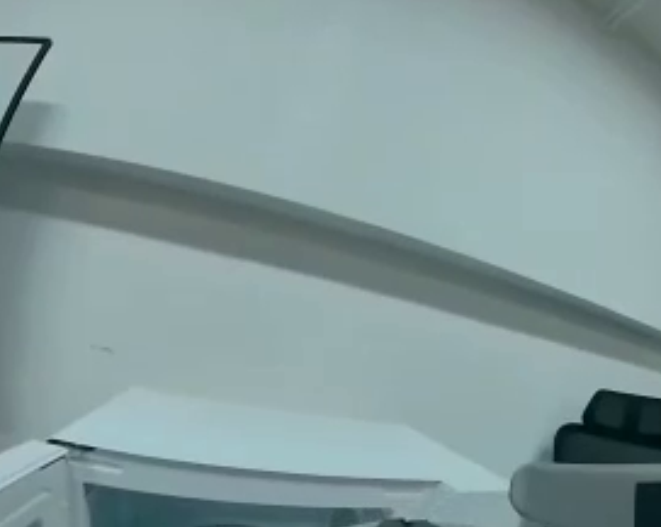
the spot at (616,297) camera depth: 1137 mm
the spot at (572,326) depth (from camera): 1197 mm
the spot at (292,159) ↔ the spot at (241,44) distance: 416 mm
